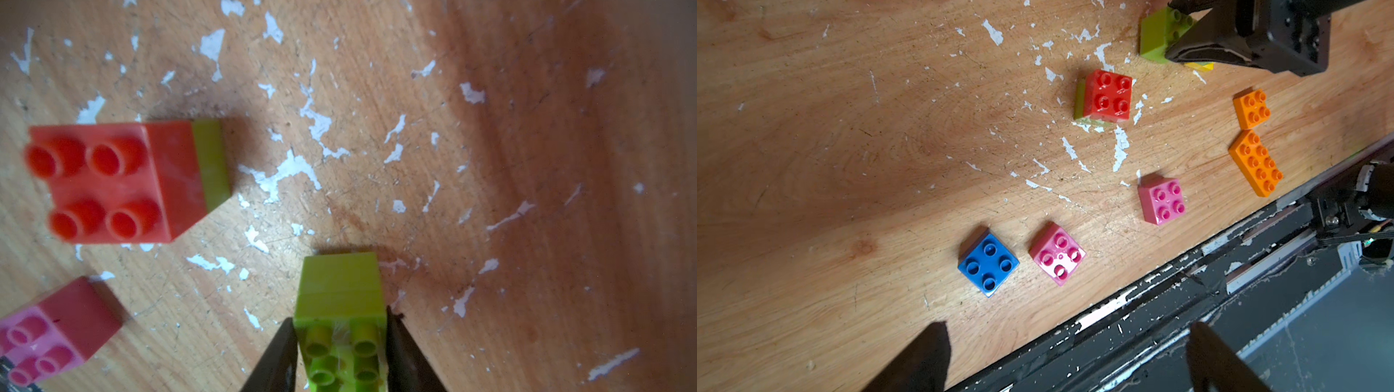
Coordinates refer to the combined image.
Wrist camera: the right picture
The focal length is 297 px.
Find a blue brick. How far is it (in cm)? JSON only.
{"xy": [987, 262], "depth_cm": 21.4}
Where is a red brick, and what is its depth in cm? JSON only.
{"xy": [1110, 96], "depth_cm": 22.4}
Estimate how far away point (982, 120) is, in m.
0.231
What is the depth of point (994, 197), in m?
0.234
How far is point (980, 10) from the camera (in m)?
0.231
